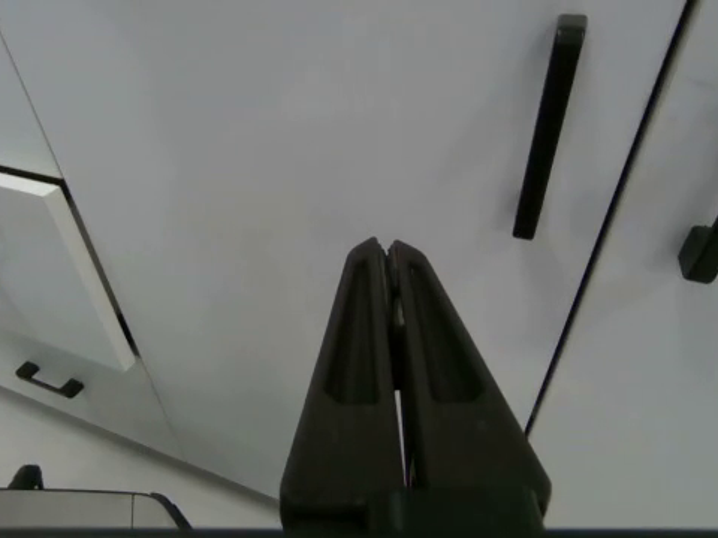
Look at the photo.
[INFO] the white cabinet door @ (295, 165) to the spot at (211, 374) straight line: 0.279m.
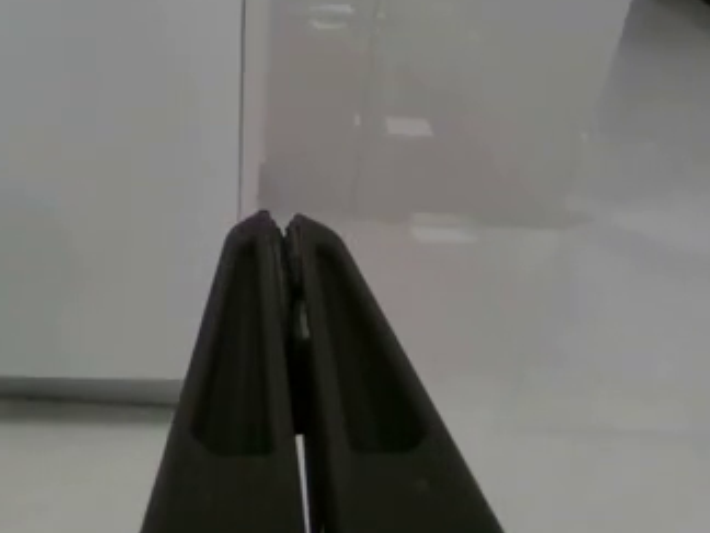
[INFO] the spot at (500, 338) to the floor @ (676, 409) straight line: 0.247m.
